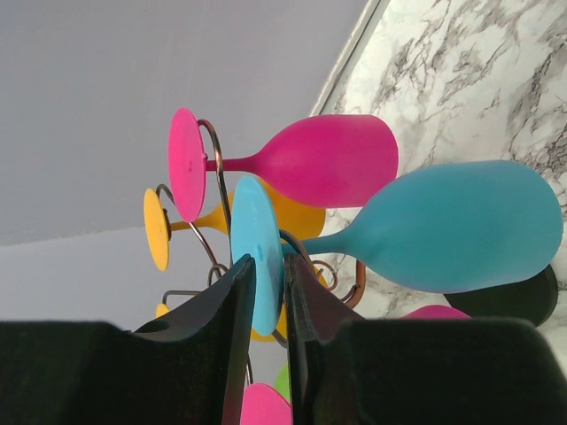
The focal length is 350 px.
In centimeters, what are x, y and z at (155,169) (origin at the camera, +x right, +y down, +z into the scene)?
(-22.8, -8.3, 60.2)

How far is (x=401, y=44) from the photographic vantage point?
1.558 feet

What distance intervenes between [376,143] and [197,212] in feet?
0.50

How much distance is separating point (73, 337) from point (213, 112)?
22.47 inches

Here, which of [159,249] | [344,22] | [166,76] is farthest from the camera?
[344,22]

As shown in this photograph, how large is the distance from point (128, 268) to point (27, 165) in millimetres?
228

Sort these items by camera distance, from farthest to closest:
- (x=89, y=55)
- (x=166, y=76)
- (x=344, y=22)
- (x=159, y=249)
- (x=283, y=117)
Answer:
(x=283, y=117) > (x=344, y=22) > (x=166, y=76) > (x=89, y=55) > (x=159, y=249)

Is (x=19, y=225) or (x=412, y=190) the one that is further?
(x=19, y=225)

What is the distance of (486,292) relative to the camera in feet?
1.29

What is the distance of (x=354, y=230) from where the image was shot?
0.18 meters

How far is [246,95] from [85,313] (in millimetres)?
434

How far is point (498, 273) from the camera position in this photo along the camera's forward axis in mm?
182

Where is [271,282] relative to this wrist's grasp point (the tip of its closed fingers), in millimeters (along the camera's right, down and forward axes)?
(1, 9, -3)

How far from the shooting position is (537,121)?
1.154ft

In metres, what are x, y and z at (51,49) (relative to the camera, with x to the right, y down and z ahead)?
(-0.273, -0.195, 0.399)

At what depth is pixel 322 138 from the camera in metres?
0.27

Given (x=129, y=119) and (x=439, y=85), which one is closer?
(x=439, y=85)

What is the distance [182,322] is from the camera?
0.248 feet

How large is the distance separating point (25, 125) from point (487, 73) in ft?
1.88

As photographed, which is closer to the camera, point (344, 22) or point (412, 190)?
point (412, 190)

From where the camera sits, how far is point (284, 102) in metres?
0.61

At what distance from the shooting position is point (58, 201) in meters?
0.56

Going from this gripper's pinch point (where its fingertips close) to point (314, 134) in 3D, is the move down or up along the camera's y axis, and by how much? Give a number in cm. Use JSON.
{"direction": "up", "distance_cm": 8.2}

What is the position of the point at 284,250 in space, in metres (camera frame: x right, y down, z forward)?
(-0.001, 0.015, 0.154)

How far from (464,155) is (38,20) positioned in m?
0.51

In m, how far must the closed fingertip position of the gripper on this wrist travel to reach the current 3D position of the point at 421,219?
0.08

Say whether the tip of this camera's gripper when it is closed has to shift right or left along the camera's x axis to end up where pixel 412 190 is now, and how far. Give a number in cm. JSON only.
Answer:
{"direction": "right", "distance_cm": 7.4}
